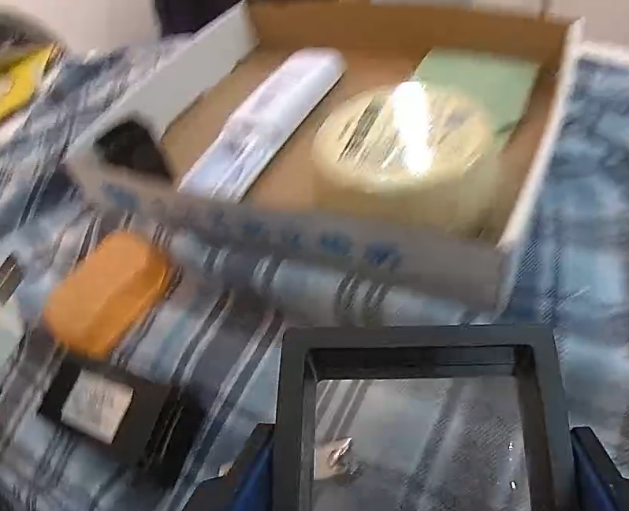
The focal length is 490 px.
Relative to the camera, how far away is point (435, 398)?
15.0 centimetres

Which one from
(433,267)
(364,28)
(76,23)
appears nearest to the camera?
(433,267)

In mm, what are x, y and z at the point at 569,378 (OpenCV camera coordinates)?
(77, 37, 130)

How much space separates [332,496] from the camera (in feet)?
0.444

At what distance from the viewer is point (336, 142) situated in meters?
0.174

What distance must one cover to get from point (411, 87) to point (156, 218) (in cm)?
12.9

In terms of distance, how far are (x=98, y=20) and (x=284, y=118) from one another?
72.12 inches

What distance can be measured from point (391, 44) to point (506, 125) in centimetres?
11.4

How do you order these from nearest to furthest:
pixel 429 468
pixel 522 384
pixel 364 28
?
pixel 522 384
pixel 429 468
pixel 364 28

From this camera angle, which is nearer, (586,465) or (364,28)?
(586,465)

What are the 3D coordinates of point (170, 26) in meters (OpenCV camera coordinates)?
(-0.499, -0.742, 1.414)

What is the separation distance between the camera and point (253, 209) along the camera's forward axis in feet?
0.596

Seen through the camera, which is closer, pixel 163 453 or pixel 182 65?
pixel 163 453

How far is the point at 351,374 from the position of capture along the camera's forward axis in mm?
125

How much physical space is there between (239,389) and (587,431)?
0.120 m

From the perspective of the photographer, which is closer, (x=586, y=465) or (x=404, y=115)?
(x=586, y=465)

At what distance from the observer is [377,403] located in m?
0.154

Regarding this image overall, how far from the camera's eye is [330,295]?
0.167 metres

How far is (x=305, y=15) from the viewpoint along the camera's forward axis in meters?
0.314

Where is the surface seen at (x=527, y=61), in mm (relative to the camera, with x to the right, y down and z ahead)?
(120, -119, 251)

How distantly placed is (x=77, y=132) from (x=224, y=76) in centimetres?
11.8

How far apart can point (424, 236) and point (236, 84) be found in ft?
0.735

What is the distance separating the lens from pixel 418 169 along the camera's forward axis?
15.3cm
